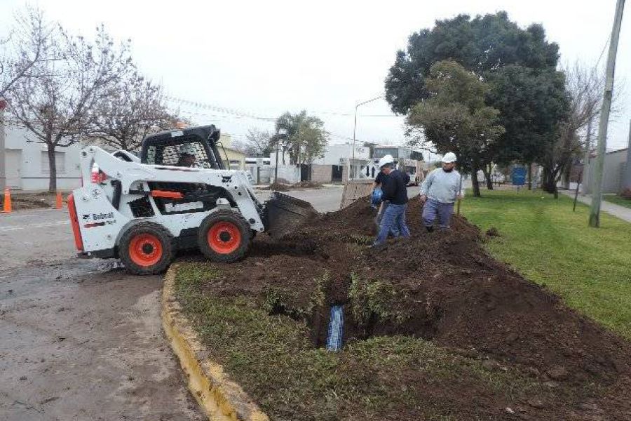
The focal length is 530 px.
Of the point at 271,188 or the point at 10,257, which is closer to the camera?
the point at 10,257

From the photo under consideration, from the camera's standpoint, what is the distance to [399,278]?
614 cm

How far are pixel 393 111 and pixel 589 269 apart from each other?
83.3 ft

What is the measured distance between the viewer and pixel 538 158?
29.8 meters

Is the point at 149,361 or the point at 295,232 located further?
the point at 295,232

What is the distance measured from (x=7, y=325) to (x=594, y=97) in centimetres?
3589

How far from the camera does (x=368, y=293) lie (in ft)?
19.2

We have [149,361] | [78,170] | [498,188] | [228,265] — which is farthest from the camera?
[498,188]

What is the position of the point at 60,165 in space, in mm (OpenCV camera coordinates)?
(-15348, -2681, 32062)

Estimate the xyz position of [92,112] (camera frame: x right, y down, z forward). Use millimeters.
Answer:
(-10164, -4452, 24234)

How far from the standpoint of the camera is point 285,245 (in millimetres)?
8766

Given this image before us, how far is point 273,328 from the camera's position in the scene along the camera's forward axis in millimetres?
4719

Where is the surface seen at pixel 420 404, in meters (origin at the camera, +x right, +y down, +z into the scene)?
(0.64, 1.19, 3.27)

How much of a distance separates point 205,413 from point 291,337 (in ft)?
3.59

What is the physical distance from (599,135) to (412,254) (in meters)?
11.1

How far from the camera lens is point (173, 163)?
8289 mm

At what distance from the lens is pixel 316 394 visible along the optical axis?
3.42 m

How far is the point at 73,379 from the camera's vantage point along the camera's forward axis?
4.15 meters

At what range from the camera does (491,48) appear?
29.2 m

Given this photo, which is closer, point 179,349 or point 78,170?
point 179,349

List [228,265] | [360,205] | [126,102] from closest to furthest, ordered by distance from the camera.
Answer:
[228,265]
[360,205]
[126,102]

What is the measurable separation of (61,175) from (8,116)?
7.27 meters

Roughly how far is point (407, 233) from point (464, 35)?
22.7m
